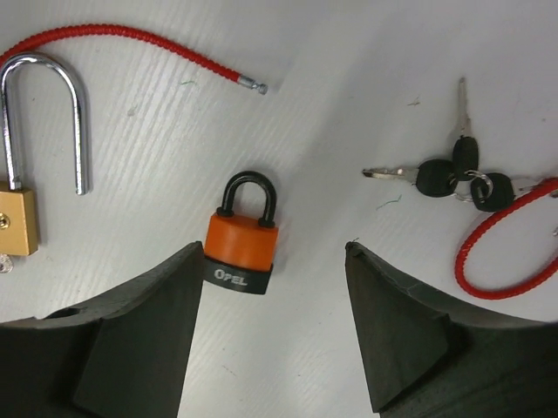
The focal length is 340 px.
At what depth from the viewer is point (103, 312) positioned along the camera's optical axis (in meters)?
0.074

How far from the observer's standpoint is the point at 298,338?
249mm

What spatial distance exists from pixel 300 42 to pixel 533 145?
14.2 centimetres

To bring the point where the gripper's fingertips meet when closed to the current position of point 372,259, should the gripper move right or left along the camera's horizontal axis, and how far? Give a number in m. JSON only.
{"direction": "right", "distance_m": 0.035}

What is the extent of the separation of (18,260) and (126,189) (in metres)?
0.104

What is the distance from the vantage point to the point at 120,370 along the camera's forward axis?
0.228 ft

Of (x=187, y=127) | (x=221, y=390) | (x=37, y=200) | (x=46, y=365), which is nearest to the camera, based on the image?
(x=46, y=365)

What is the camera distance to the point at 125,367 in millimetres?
71

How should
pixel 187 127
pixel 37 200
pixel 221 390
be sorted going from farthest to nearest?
pixel 221 390 → pixel 37 200 → pixel 187 127

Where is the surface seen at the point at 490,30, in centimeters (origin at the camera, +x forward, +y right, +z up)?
(17.0, 10.7, 9.1)

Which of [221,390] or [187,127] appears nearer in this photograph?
[187,127]

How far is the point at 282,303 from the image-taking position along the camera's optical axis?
0.238 metres

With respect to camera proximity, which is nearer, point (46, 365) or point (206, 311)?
point (46, 365)

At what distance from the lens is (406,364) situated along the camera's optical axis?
8.0 cm

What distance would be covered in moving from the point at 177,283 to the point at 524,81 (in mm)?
198

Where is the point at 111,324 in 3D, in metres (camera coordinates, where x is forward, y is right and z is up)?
(0.066, -0.033, -0.022)

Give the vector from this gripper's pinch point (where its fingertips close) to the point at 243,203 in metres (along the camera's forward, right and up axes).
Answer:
(0.062, -0.020, 0.021)

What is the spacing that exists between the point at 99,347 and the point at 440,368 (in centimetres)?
6.4

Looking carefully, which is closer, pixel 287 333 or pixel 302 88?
pixel 302 88

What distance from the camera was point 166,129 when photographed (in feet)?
0.647

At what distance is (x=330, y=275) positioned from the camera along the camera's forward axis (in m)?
0.228

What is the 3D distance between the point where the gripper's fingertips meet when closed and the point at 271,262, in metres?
0.061

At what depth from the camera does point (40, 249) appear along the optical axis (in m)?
0.232

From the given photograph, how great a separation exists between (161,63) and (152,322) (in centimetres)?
14.9

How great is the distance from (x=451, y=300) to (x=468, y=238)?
14.4 cm

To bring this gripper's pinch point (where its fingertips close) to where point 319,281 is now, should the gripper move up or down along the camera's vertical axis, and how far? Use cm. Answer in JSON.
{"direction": "down", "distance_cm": 3.2}

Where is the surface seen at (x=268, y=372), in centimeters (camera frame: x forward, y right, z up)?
(26.3, -0.8, -12.6)
